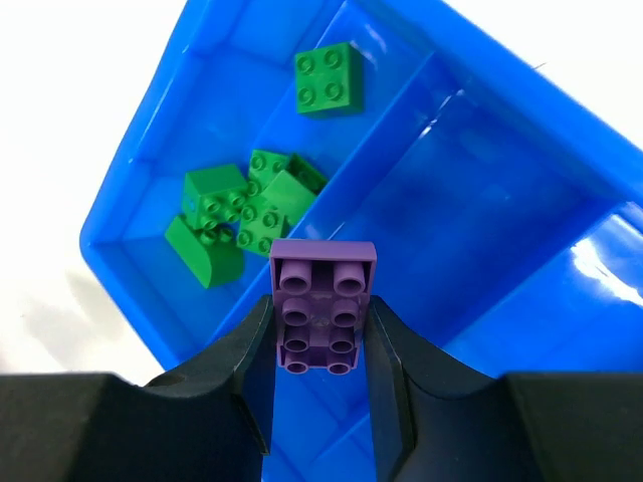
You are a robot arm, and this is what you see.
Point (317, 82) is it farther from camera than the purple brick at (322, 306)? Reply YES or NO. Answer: YES
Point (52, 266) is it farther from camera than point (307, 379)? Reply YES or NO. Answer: YES
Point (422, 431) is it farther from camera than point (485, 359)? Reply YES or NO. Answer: NO
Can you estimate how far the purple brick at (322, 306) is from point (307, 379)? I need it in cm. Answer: 12.9
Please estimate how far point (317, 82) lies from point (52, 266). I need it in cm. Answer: 33.3
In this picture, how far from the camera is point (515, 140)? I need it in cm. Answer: 18.4
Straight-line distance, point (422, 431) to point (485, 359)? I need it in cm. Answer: 16.0
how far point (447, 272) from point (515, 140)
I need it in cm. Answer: 7.3
